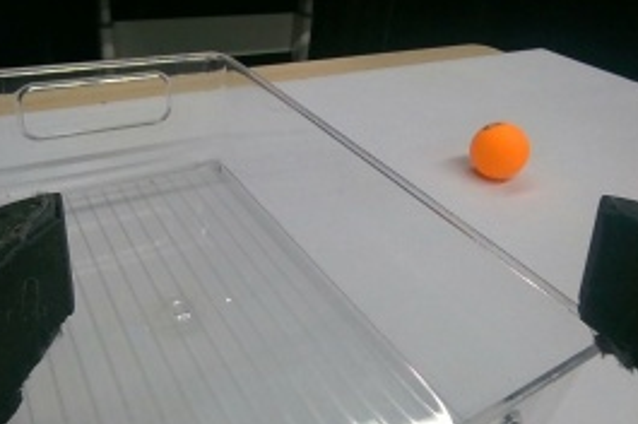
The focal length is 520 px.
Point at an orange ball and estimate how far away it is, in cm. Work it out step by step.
Position in the image: (501, 148)
Edges: (470, 150), (528, 150)
Apparent size = 528 - 470 = 58 px
Real size ≈ 3.9 cm
Depth = focal length * real size / apparent size = 520 * 3.9 / 58 = 35.0 cm
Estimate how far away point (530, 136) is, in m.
0.481
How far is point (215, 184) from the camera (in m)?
0.348
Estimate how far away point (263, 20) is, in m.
2.003
